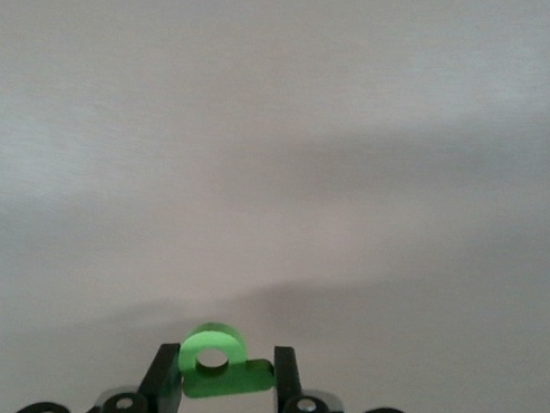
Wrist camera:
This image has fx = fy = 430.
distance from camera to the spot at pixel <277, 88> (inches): 8
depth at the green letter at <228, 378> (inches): 6
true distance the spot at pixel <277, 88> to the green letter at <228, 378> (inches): 5
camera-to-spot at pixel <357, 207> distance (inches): 8
